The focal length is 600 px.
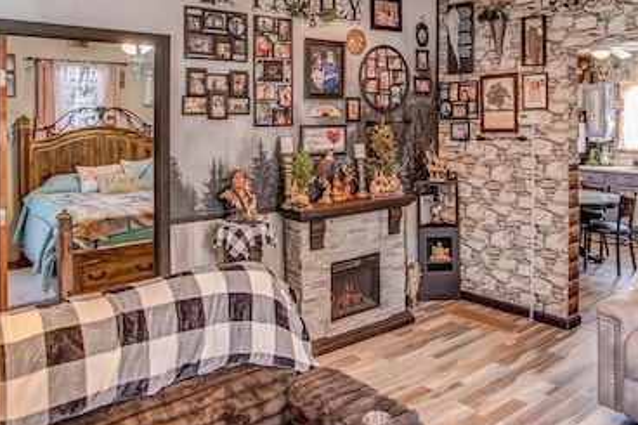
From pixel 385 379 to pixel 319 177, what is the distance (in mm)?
1651

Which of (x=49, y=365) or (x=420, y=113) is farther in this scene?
(x=420, y=113)

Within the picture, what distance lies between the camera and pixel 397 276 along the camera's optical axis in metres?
4.89

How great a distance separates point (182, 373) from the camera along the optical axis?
2.30 m

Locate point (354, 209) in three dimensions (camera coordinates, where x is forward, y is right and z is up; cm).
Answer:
(455, 28, 3)

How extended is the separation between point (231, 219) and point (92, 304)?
2.06 m

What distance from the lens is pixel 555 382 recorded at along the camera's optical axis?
3.74 metres

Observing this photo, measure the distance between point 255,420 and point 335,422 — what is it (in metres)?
0.32

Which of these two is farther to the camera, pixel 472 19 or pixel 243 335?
pixel 472 19

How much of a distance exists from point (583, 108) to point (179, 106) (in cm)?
631

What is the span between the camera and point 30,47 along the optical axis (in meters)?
6.44

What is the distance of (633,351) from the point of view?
9.97 ft

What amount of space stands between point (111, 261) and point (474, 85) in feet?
11.2

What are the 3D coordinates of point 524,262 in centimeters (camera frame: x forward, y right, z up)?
(492, 173, -42)

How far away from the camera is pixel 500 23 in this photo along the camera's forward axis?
16.0 feet

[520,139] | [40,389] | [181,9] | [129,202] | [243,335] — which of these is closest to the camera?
[40,389]

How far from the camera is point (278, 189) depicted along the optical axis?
457 centimetres

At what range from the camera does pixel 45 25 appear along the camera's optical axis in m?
3.58

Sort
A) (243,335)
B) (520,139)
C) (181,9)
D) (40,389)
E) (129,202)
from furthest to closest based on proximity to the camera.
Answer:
(129,202)
(520,139)
(181,9)
(243,335)
(40,389)

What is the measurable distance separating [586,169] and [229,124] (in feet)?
18.3

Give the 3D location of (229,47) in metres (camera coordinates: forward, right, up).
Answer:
(4.23, -0.60, 1.14)

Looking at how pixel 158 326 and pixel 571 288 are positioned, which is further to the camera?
pixel 571 288

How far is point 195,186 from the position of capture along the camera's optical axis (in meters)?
4.21
